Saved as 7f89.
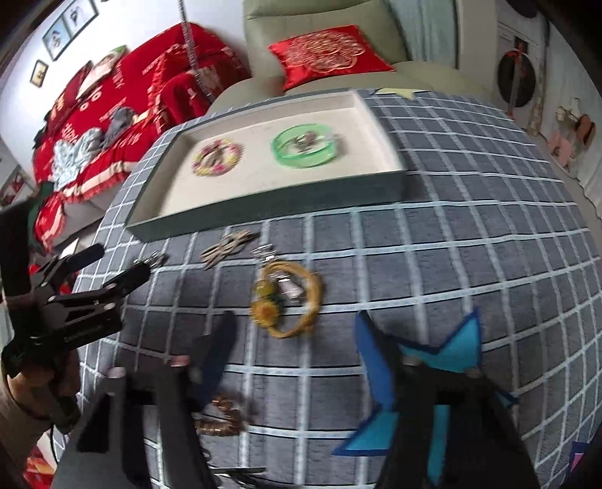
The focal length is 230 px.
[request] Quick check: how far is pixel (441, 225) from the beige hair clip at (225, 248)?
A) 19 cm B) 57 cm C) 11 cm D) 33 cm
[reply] A
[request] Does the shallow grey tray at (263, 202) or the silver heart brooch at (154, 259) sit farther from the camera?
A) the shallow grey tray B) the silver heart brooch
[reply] B
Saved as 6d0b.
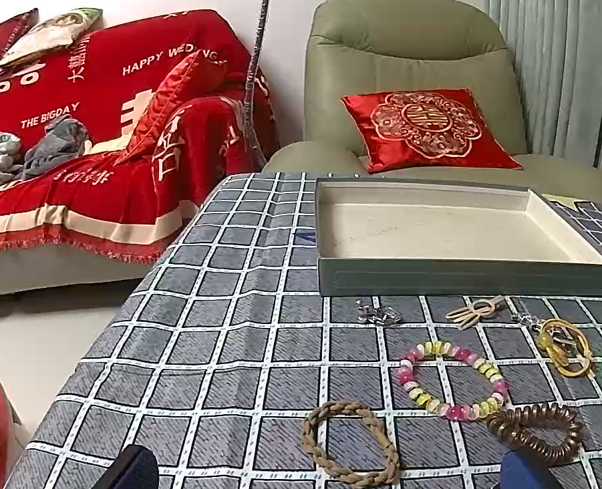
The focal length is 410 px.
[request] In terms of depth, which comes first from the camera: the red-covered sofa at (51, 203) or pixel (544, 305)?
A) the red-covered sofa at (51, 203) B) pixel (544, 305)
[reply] B
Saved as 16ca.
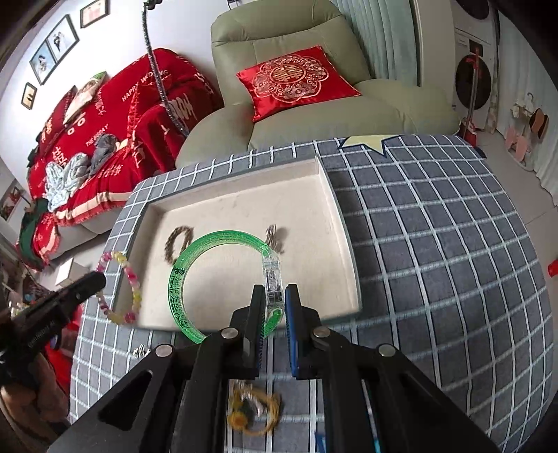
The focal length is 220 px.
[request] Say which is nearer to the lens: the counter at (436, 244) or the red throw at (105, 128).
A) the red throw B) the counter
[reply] B
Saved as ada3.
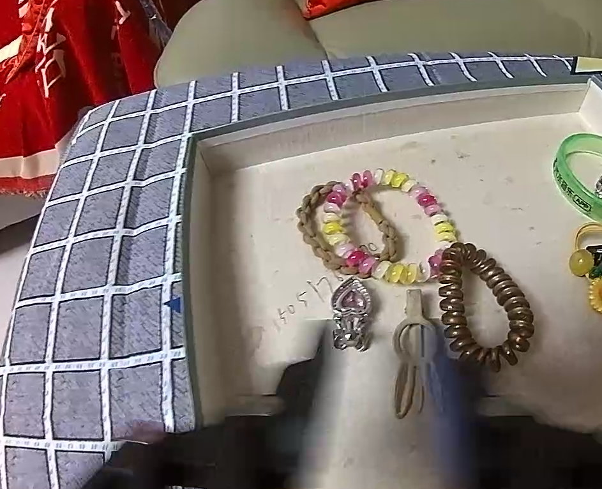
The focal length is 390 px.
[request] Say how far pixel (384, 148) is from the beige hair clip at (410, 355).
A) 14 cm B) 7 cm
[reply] A
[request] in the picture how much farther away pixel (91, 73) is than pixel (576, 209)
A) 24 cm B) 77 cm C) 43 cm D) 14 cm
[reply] C
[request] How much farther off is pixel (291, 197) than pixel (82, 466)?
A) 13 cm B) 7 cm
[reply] B
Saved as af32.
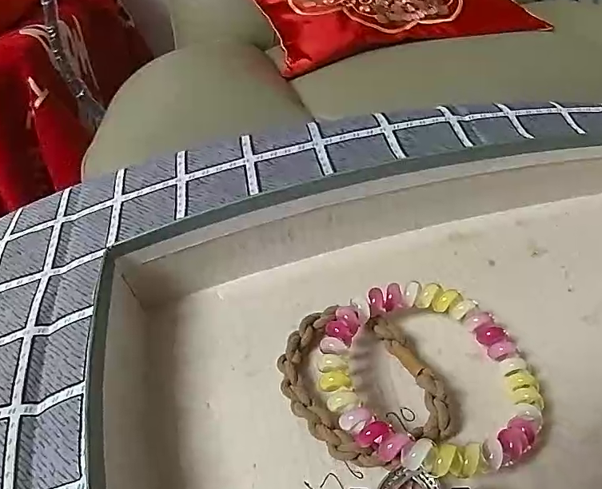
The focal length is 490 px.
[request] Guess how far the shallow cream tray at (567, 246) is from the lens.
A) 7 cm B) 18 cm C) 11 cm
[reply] B
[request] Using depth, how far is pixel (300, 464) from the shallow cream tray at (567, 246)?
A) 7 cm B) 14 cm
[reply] B
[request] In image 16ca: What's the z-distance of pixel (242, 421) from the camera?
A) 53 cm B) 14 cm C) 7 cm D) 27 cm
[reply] B
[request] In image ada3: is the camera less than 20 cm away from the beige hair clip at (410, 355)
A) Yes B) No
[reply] A
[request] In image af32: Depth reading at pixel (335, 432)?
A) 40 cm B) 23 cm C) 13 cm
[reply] C
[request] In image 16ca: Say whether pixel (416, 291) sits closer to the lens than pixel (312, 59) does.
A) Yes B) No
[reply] A
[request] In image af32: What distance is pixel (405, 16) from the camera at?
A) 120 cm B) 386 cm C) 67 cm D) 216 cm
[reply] C
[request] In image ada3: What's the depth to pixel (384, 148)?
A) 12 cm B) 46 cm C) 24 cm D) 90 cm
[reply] C
